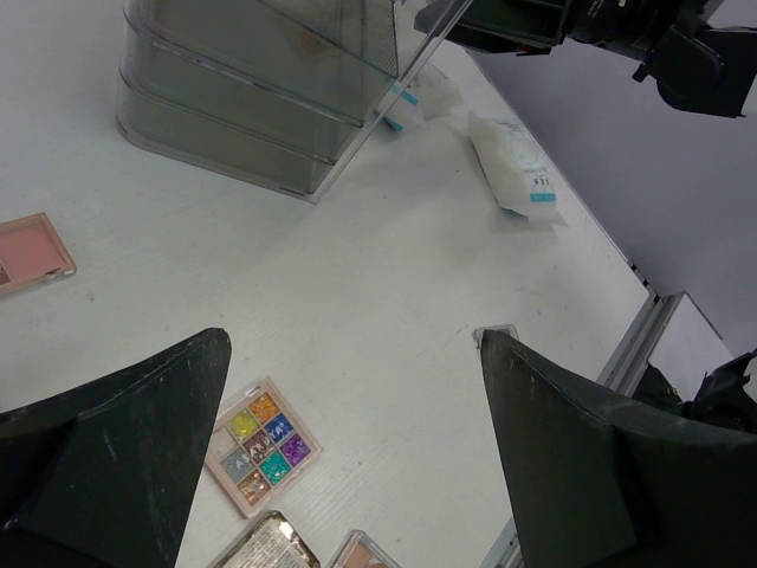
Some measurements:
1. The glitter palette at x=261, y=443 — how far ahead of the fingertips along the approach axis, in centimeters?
4.3 centimeters
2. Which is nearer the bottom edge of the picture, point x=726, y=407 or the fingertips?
point x=726, y=407
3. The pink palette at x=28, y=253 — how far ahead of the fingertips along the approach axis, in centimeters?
12.9 centimeters
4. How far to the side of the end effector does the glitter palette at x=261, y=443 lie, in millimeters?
left by 73 millimeters
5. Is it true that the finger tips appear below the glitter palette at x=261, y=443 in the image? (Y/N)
N
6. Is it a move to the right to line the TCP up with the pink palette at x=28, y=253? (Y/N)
N
